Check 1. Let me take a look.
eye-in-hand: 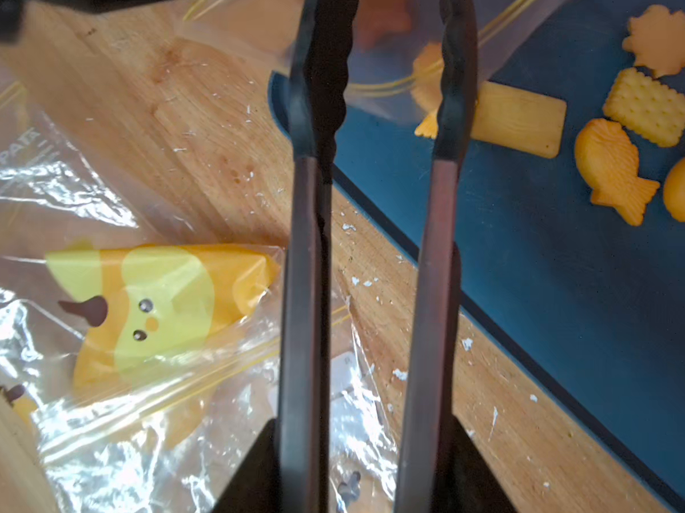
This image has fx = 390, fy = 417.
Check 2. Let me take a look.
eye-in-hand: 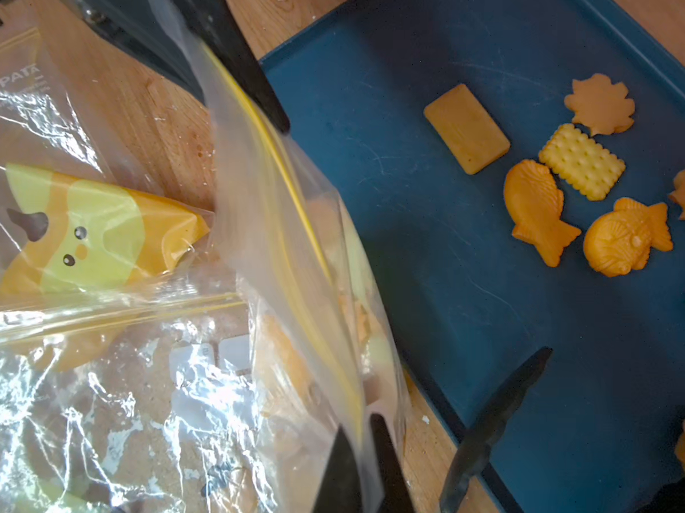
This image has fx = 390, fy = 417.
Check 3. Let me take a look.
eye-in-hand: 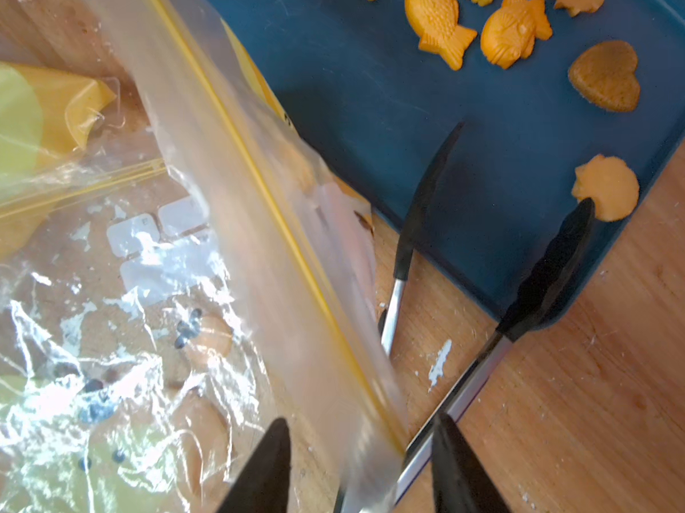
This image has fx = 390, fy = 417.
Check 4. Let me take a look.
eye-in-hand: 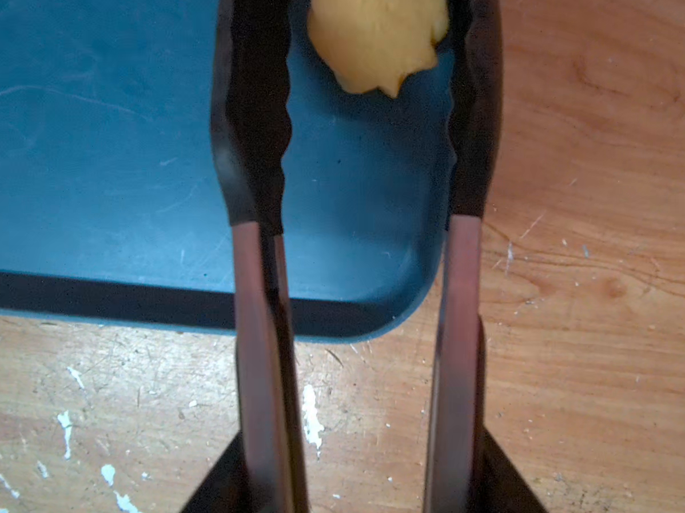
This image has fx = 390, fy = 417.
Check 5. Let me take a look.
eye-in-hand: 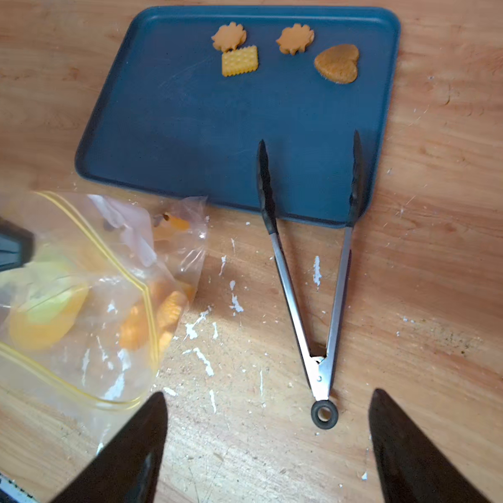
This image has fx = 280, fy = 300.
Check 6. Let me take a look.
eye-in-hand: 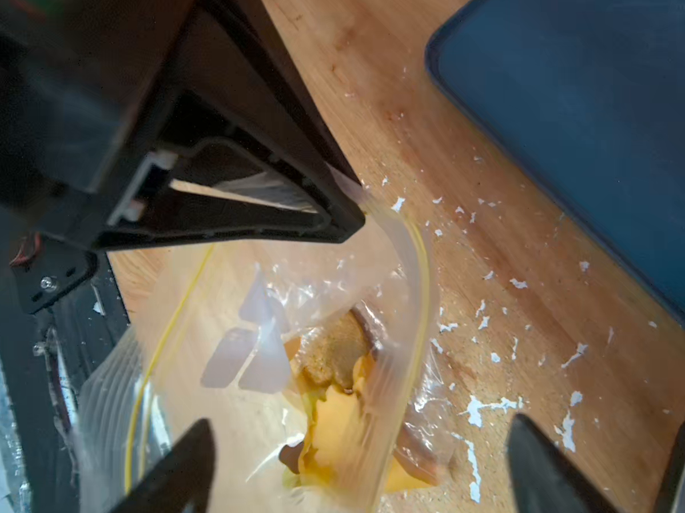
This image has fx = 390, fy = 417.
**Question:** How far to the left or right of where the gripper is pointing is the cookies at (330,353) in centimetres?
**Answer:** Probably 2.5 centimeters to the left.

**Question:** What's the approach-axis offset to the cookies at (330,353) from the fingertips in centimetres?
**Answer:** I'd say 14.1 centimeters.

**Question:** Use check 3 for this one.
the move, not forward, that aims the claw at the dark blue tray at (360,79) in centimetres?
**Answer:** 0.4 centimeters to the left and 5.0 centimeters up.

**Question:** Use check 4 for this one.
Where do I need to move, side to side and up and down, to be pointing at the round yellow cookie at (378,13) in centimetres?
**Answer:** Just 0.3 centimeters to the right and 8.8 centimeters up.

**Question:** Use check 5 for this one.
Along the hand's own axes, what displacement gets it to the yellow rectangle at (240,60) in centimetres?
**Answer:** 4.1 centimeters to the left, 12.4 centimeters up and 36.2 centimeters forward to get there.

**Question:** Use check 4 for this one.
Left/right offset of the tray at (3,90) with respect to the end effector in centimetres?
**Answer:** Should be 12.3 centimeters to the left.

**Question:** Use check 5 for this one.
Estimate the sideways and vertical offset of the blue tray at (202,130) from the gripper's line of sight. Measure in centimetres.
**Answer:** Translate 8.9 centimeters to the left and 4.9 centimeters up.

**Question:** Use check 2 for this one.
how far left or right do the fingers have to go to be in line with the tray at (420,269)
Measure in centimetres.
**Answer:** Approximately 3.6 centimeters to the right.

